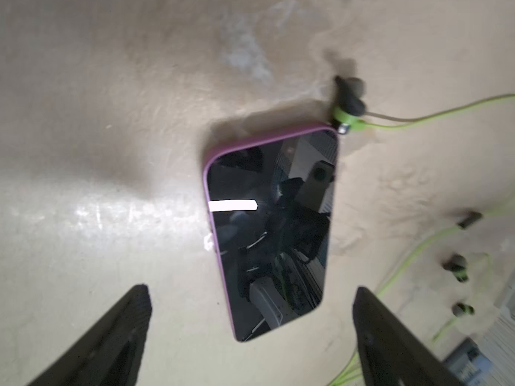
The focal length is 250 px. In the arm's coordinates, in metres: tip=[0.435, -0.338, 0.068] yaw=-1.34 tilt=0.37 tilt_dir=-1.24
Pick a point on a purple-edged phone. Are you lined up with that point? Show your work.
Purple-edged phone: at (268, 176)
Where the gripper would land: (228, 231)
Error right in the image ≈ 0.022 m
Error up in the image ≈ 0.027 m
Image right, in the arm's axes = (cos(yaw), sin(yaw)) = (cos(-1.34), sin(-1.34)) = (0.229, -0.973)
Image up, in the arm's axes = (-sin(yaw), cos(yaw)) = (0.973, 0.229)
Move = error right * image right + error up * image up = 0.022 * (0.229, -0.973) + 0.027 * (0.973, 0.229) = (0.031, -0.015) m
Goal = tip + move = (0.435, -0.338) + (0.031, -0.015) = (0.466, -0.353) m
Distance to move = sqrt(0.031^2 + (-0.015)^2) = 0.034 m
Lined up (within 0.02 m)? 0.034 >= 0.02, so no
